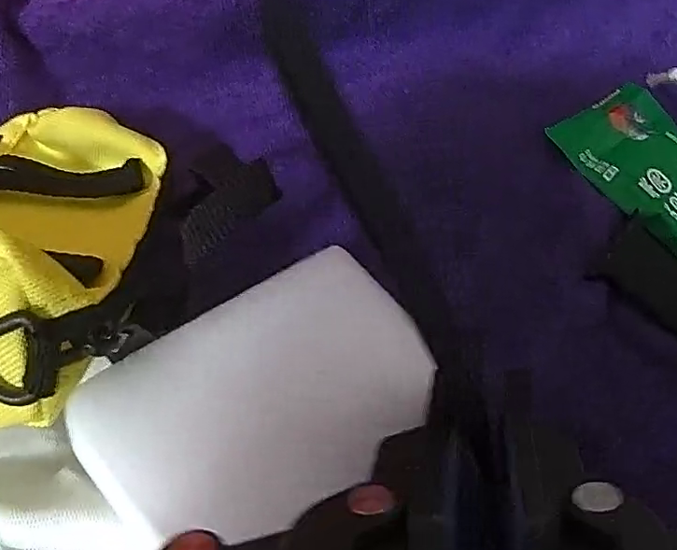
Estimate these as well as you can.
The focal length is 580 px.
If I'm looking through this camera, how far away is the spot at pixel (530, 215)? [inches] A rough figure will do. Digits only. 7
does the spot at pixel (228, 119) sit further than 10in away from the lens no
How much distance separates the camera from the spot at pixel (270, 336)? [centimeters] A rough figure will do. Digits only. 12
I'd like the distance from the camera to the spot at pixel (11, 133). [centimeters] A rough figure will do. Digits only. 14
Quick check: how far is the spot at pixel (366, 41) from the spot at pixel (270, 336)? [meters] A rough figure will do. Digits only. 0.12
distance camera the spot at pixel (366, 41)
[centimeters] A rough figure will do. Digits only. 19
